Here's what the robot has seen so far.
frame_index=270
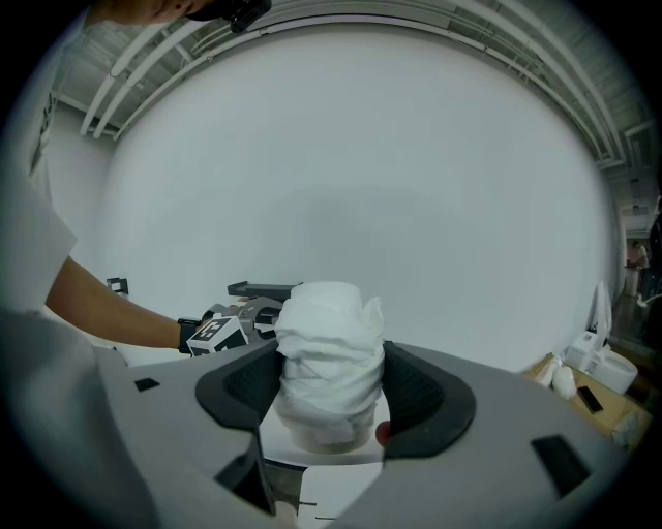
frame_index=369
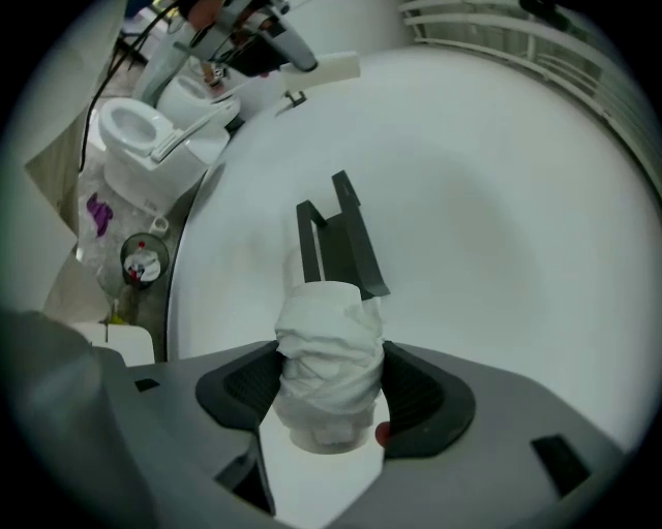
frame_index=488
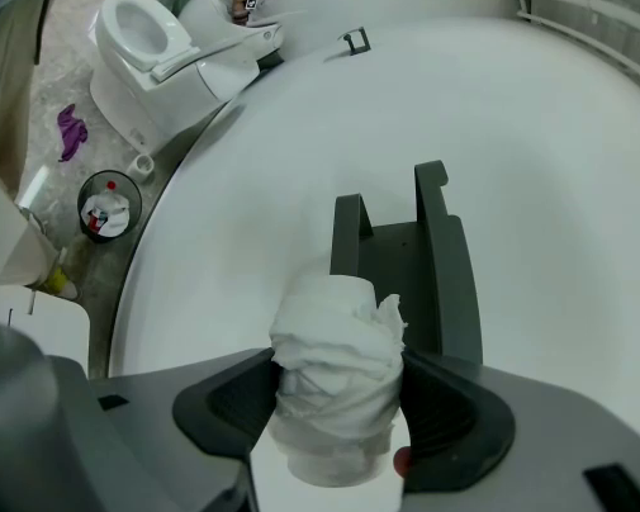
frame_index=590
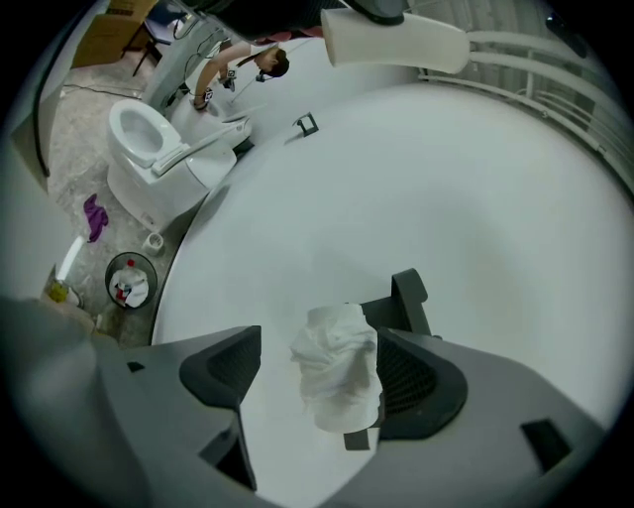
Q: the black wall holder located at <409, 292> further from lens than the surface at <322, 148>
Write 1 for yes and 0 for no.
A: 0
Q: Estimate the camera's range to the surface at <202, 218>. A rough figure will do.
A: Around 73 cm
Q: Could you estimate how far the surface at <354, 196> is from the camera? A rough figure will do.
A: Around 31 cm
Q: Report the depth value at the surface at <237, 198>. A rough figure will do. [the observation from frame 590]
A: Around 62 cm
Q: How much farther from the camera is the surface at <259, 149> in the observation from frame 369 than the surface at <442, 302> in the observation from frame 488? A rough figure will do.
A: 50 cm
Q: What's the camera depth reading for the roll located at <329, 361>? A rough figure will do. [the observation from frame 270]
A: Around 7 cm
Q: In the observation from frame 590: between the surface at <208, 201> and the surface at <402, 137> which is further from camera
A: The surface at <208, 201>
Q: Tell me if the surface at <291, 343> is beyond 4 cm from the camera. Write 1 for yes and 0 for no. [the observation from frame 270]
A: 1
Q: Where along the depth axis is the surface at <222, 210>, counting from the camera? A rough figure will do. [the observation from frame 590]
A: Around 63 cm
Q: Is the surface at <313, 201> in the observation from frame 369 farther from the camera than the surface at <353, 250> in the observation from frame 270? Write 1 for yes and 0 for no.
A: 0
